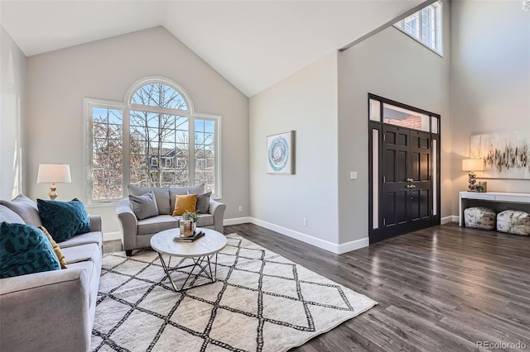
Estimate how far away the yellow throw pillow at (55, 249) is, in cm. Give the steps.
Edges: (42, 225), (66, 268)
Actual size ≈ 34.6 cm
Apparent size = sqrt((66 - 42)^2 + (268 - 225)^2) = 49 px
Focal length ≈ 250 px
Depth = focal length * actual size / apparent size = 250 * 34.6 / 49 = 176.5 cm
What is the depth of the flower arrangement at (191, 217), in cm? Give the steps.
Edges: (182, 215), (198, 217)
Actual size ≈ 19.3 cm
Apparent size = sqrt((198 - 182)^2 + (217 - 215)^2) = 16 px
Depth = focal length * actual size / apparent size = 250 * 19.3 / 16 = 301.6 cm
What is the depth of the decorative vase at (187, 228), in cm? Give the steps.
Edges: (187, 219), (187, 237)
Actual size ≈ 19.9 cm
Apparent size = 237 - 219 = 18 px
Depth = focal length * actual size / apparent size = 250 * 19.9 / 18 = 276.4 cm
